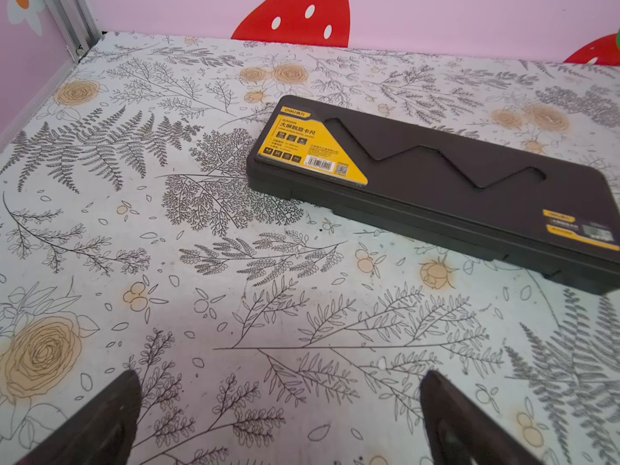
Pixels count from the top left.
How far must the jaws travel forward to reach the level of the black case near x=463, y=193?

11.5 centimeters.

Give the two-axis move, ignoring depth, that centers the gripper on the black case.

Right 12.3 centimeters, up 1.8 centimeters.

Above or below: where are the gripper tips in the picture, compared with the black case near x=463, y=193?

Below.

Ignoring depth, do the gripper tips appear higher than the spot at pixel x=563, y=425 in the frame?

Yes.

